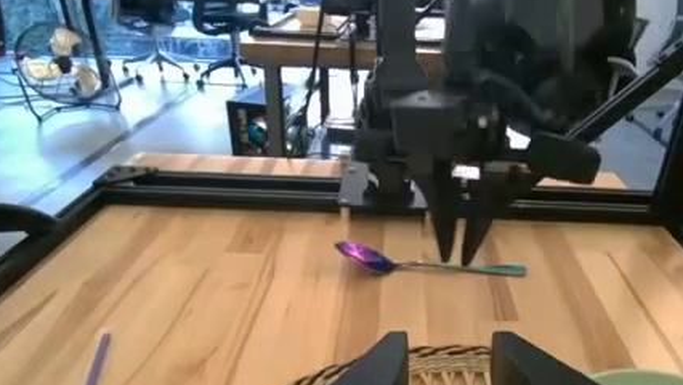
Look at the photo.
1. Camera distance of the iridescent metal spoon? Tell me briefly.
I'd estimate 55.5 cm.
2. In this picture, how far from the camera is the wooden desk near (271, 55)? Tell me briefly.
It's roughly 183.9 cm from the lens.
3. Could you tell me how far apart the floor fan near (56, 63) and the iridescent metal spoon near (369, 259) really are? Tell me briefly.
They're about 476.5 cm apart.
